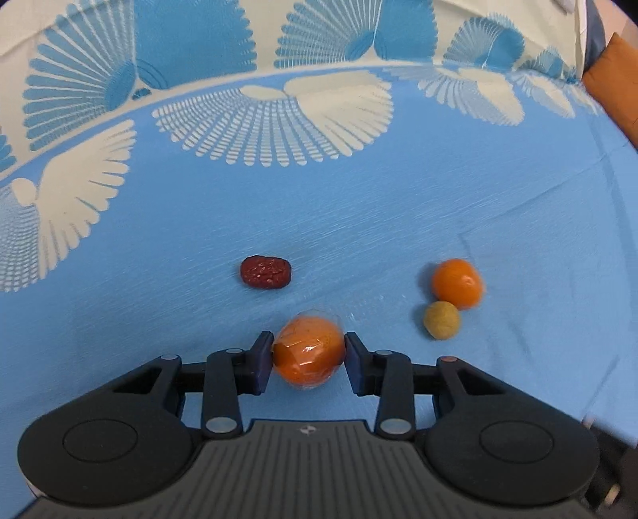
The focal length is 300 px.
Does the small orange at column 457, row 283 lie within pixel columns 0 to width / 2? no
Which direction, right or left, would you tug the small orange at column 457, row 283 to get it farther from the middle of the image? right
